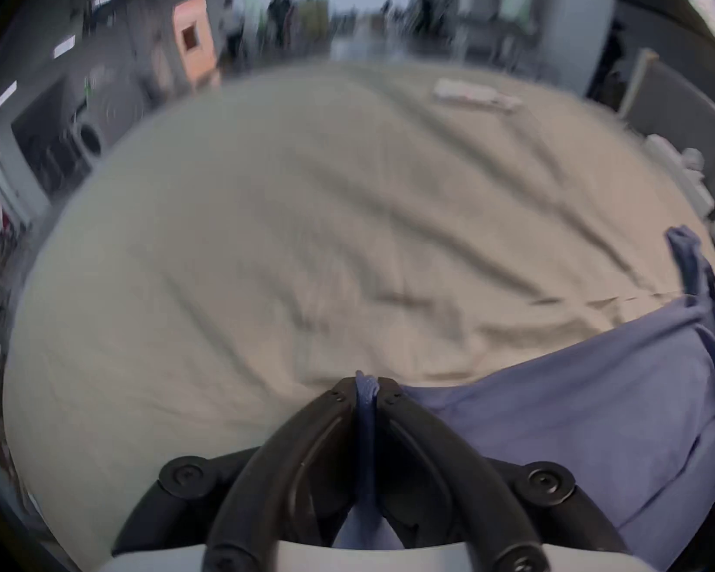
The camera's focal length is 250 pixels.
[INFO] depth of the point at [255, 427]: 4.6in
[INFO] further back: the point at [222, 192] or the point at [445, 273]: The point at [222, 192]
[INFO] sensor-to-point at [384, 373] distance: 5.0in
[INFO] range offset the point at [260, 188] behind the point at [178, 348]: 2.7in
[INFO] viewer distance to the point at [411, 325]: 5.5in
